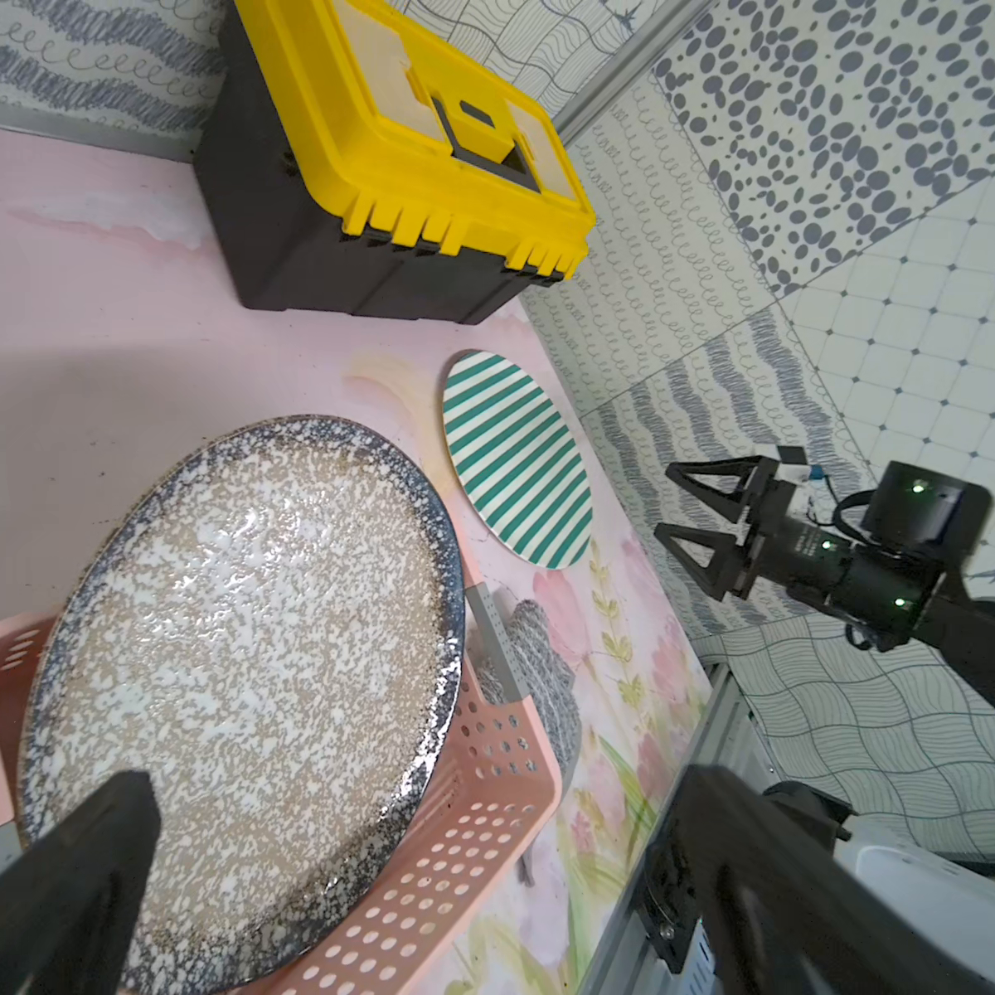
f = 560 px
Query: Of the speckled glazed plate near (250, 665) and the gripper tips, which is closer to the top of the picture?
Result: The speckled glazed plate near (250, 665)
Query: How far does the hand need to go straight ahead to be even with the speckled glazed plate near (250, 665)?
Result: 15.2 cm
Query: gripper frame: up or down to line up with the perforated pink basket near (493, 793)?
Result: Down
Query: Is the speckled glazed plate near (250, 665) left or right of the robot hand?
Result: Left
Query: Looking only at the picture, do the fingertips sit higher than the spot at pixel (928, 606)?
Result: No
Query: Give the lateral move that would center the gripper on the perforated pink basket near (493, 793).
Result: Right by 5.2 cm
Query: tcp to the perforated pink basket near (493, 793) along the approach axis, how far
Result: 20.0 cm
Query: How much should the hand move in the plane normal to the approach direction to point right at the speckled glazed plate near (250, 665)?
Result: Left by 8.6 cm and down by 11.6 cm
